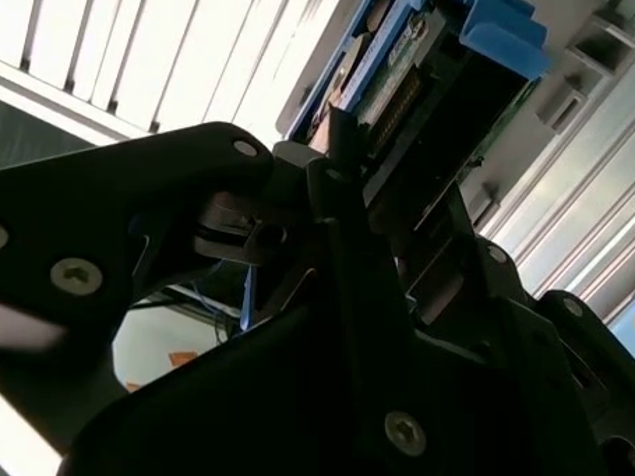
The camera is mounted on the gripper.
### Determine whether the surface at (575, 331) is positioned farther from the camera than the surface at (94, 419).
Yes.

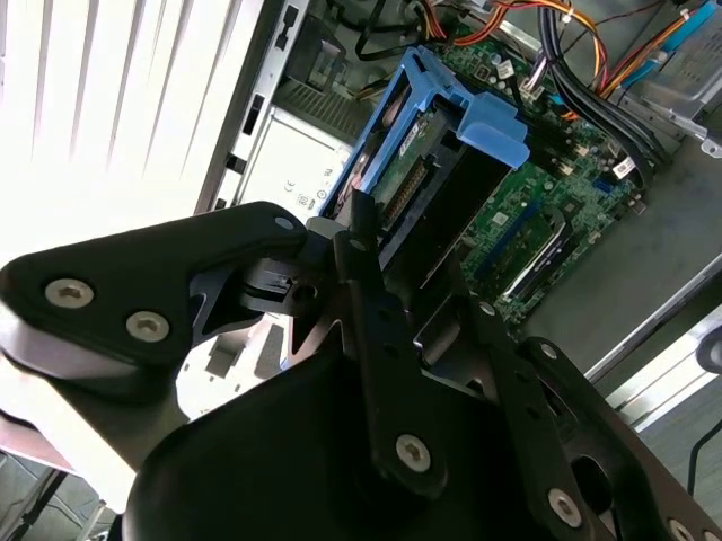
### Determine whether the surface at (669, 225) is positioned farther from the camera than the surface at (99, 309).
Yes.

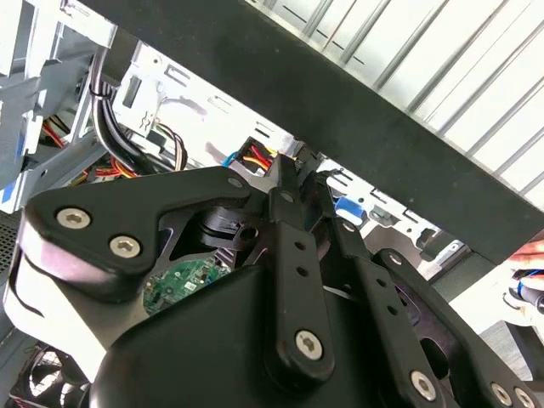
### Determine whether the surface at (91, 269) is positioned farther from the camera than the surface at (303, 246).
No.

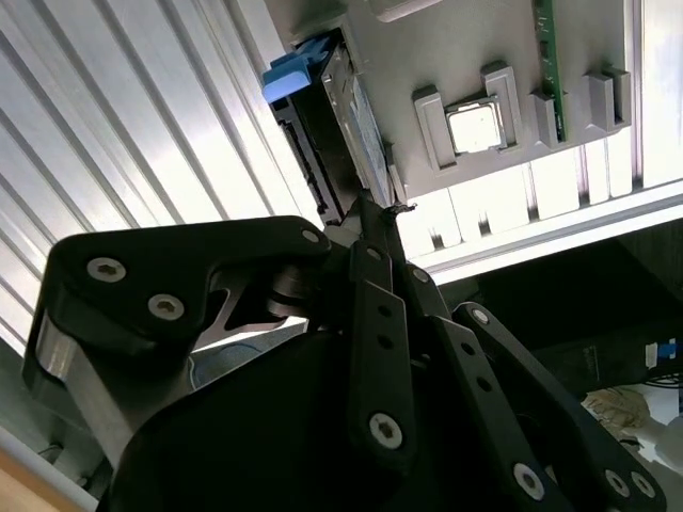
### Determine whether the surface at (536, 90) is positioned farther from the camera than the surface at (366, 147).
Yes.

